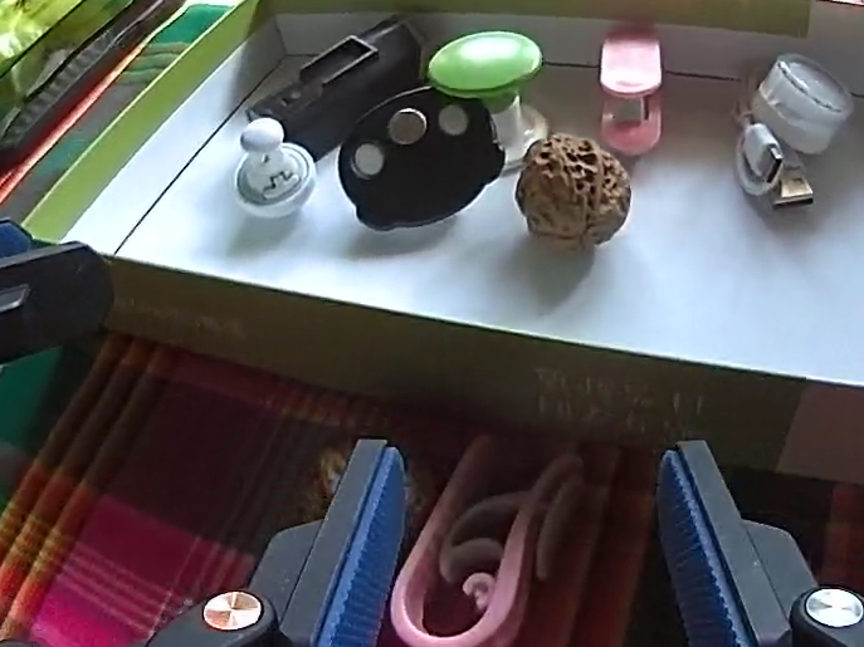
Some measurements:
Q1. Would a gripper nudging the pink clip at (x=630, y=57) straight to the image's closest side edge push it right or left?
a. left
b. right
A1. b

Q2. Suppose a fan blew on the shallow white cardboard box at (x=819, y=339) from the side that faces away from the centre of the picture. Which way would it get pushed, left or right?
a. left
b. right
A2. a

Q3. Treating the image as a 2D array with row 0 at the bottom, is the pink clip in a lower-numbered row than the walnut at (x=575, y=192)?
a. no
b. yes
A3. a

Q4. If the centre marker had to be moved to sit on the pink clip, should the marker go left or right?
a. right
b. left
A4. a

